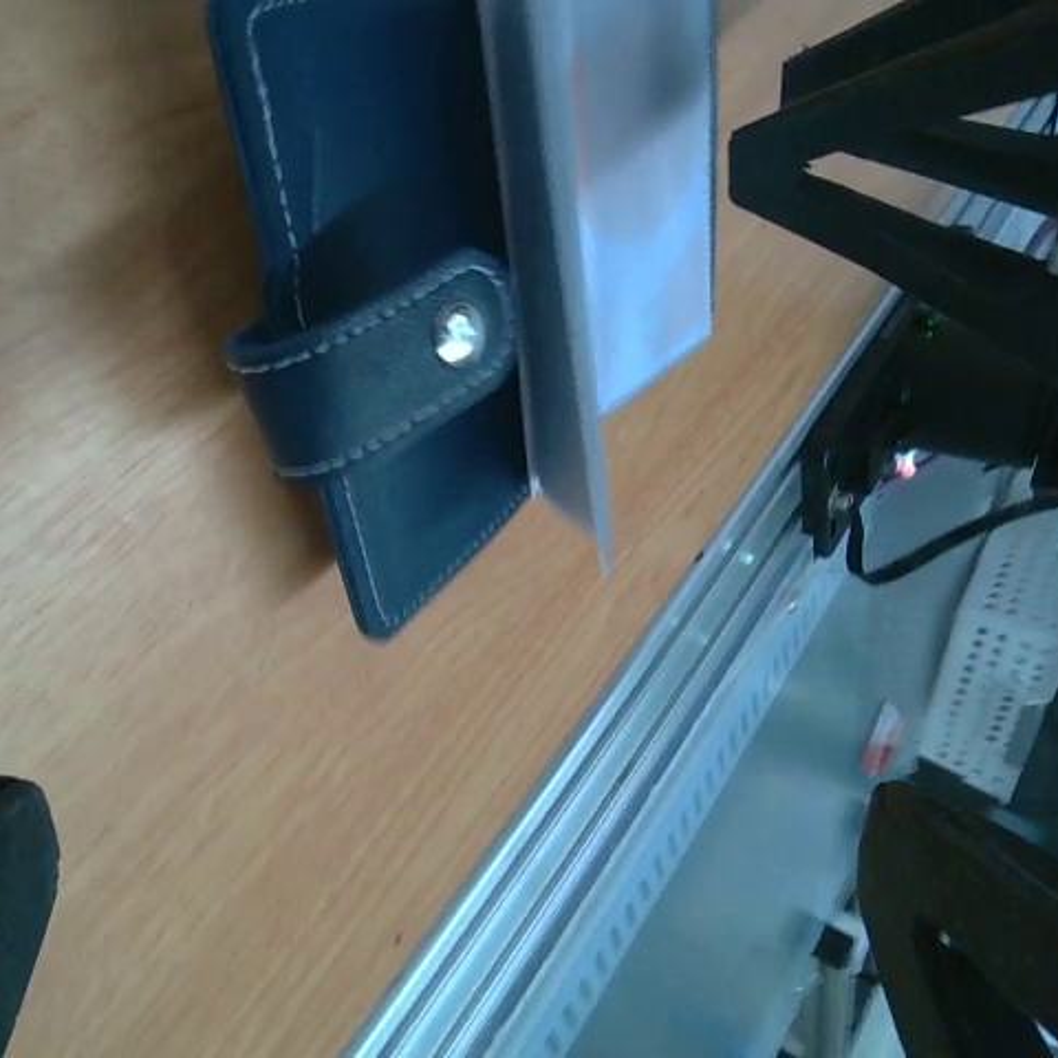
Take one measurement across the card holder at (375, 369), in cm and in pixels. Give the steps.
Actual size: about 3.7 cm
Edge pixels: (256, 322), (513, 302)
Size in pixels = sqrt((513 - 256)^2 + (322 - 302)^2) = 258 px
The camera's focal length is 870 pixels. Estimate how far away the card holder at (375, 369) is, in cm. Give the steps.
Depth = focal length * actual size / size in pixels = 870 * 3.7 / 258 = 12.5 cm
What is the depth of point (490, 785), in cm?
23.4
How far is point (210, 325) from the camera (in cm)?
13.0
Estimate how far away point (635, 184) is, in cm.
18.9
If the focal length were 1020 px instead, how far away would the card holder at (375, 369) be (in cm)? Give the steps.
Depth = focal length * actual size / size in pixels = 1020 * 3.7 / 258 = 14.6 cm
